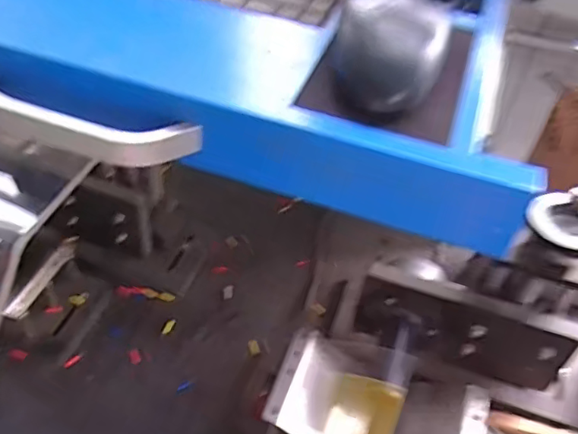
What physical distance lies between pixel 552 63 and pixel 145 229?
1.453ft

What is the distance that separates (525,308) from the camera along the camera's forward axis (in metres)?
0.526

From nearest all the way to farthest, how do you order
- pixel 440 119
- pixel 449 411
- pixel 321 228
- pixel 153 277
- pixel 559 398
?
pixel 440 119, pixel 449 411, pixel 559 398, pixel 153 277, pixel 321 228

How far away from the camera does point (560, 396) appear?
23.35 inches

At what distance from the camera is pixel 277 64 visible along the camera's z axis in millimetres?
386

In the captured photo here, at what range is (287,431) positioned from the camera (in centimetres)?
49.8

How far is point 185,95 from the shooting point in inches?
14.46

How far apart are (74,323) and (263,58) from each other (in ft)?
1.204

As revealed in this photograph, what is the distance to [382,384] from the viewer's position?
1.635 feet

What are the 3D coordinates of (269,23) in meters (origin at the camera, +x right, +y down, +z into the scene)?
(-0.014, -0.132, 0.397)

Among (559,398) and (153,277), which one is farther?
(153,277)

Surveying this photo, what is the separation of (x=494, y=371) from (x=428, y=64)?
1.202ft

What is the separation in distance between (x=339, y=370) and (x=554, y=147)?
0.964m

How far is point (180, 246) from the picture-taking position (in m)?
0.665

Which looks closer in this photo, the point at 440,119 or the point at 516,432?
the point at 440,119

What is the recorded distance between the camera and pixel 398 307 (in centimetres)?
54.7

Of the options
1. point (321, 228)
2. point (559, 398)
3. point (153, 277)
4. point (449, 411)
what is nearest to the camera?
point (449, 411)

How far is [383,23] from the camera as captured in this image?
31.0 centimetres

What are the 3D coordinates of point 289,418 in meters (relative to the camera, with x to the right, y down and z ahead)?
(-0.001, 0.175, 0.504)

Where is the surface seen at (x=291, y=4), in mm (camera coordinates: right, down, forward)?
(1, -149, 410)

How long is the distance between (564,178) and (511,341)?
941mm

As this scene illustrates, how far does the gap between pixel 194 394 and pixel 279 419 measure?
0.355ft
